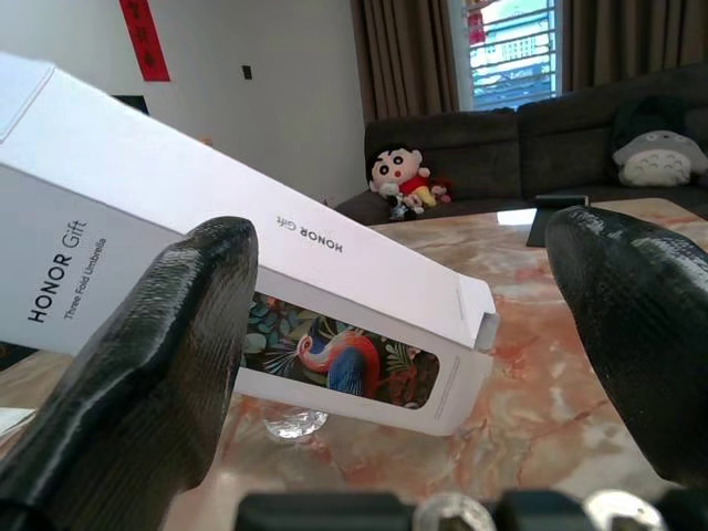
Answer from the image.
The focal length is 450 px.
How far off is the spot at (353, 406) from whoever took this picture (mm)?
Somewhere near 248 millimeters.

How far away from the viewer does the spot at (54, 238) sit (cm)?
The spot at (54, 238) sits about 15.5 centimeters away.

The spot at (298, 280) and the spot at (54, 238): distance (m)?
Around 0.098 meters.

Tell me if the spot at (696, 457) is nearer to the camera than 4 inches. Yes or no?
Yes.

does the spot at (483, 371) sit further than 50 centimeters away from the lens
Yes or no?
No.

